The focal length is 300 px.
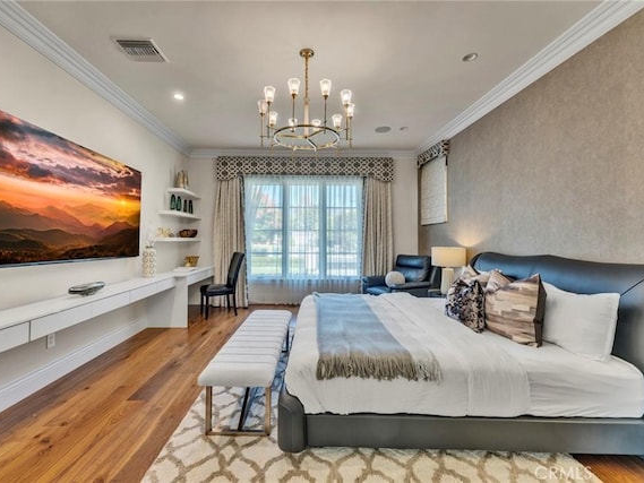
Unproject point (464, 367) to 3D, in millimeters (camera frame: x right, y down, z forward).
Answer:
(786, 697, 1688)

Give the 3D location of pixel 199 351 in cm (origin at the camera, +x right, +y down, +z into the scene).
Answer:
(-135, 120, 322)

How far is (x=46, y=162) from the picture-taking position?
2227mm

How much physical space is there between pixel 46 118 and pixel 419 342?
3356 mm

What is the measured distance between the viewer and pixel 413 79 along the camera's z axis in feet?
9.97

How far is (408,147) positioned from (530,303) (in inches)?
153

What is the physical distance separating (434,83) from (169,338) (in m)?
4.16

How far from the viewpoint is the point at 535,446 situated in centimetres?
169

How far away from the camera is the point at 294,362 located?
1.72 m

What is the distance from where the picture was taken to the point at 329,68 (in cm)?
278

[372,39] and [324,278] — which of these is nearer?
[372,39]

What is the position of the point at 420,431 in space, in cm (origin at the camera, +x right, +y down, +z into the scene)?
(54, 105, 167)

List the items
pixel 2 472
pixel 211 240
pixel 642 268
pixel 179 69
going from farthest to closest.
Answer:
pixel 211 240 → pixel 179 69 → pixel 642 268 → pixel 2 472

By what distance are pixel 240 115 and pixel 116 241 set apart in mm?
2127

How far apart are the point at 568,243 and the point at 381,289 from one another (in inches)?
96.4

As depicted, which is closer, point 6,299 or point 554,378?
point 554,378

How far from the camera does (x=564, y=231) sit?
8.38 feet

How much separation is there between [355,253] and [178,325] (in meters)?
3.17

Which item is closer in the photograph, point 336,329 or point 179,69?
point 336,329

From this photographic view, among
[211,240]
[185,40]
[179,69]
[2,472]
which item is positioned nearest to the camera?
[2,472]

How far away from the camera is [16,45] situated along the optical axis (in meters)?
2.09

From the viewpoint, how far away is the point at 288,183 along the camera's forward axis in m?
5.48

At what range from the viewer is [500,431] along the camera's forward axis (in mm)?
1681
